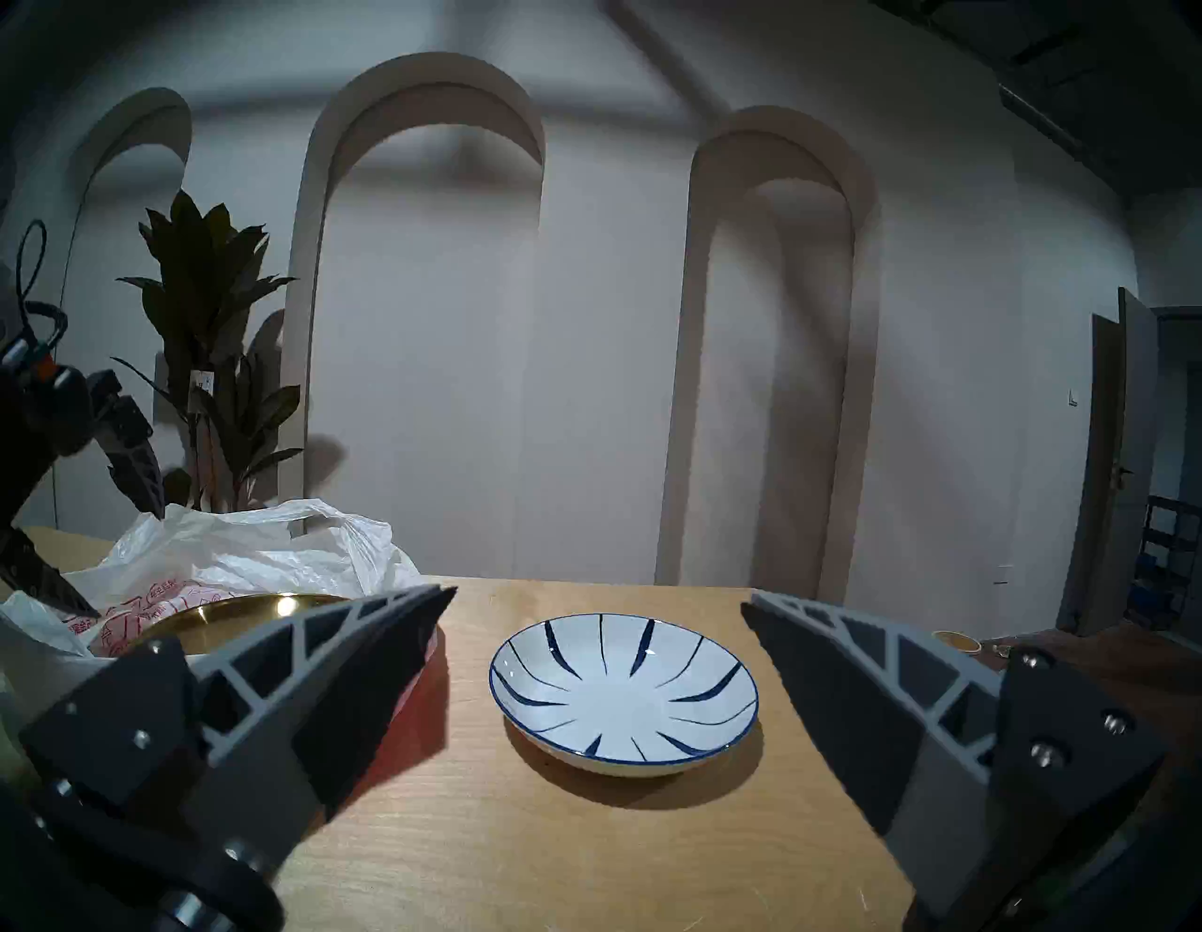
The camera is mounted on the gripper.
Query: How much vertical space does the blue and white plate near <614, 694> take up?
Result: 0.038 metres
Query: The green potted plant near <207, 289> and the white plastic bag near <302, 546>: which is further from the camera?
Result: The green potted plant
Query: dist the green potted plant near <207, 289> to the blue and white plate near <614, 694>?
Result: 1.518 metres
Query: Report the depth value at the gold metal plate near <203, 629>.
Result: 0.363 metres
